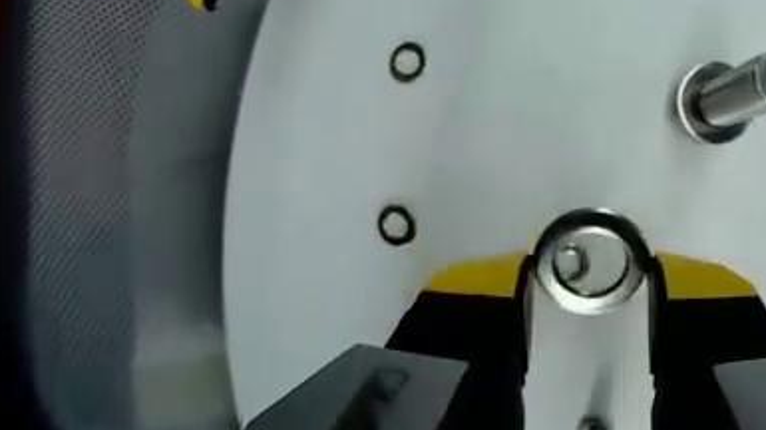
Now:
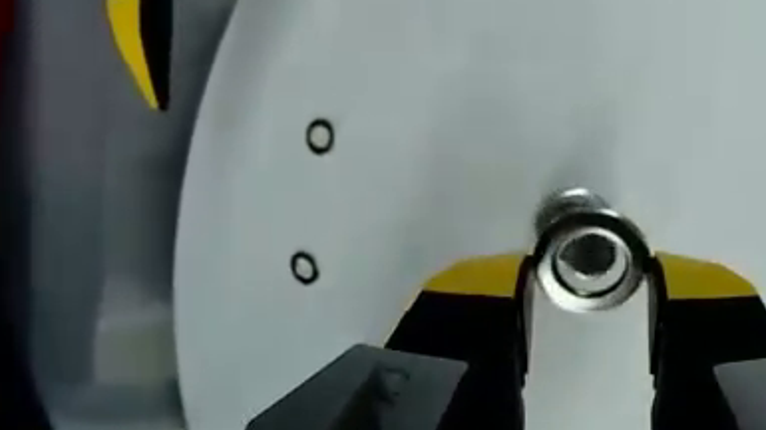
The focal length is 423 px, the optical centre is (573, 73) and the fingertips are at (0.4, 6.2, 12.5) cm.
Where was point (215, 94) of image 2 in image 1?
[266, 53]
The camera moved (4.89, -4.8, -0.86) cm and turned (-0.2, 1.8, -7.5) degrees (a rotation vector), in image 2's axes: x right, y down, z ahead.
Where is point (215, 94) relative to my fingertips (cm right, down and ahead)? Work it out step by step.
Match in image 1: (266, 53)
Lens distortion: too large to triangulate
Depth ≈ 19.2 cm
Right of the camera ≈ -22.2 cm
Down from the camera ≈ 1.3 cm
Offset = (right, down, depth) - fingertips = (-22.2, 1.3, 19.2) - (0.4, 6.2, 12.5) = (-22.6, -4.9, 6.7) cm
Between the fingers? no
